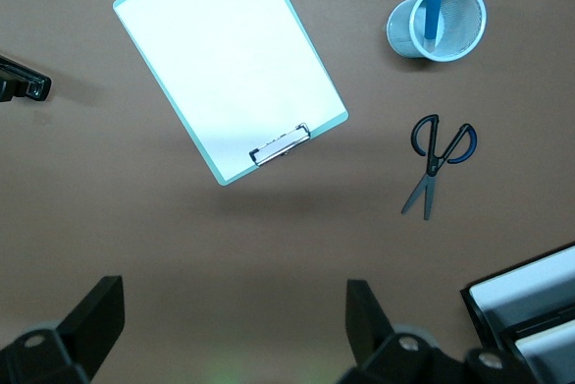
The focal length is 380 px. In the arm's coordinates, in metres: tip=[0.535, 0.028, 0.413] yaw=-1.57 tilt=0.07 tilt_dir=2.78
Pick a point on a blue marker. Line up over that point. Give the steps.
Blue marker: at (433, 17)
Spot straight below the gripper: (259, 141)
Error right in the image ≈ 0.215 m
Error up in the image ≈ 0.164 m
Image right, in the arm's axes = (cos(yaw), sin(yaw)) = (cos(-1.57), sin(-1.57)) = (0.001, -1.000)
Image up, in the arm's axes = (-sin(yaw), cos(yaw)) = (1.000, 0.001)
Move = error right × image right + error up × image up = 0.215 × (0.001, -1.000) + 0.164 × (1.000, 0.001) = (0.164, -0.215) m
New position = tip + move = (0.535, 0.028) + (0.164, -0.215) = (0.699, -0.187) m
Length of the move = √(0.164² + (-0.215)²) = 0.270 m
Lined up to begin with (within 0.02 m)? 0.270 ≥ 0.02, so no
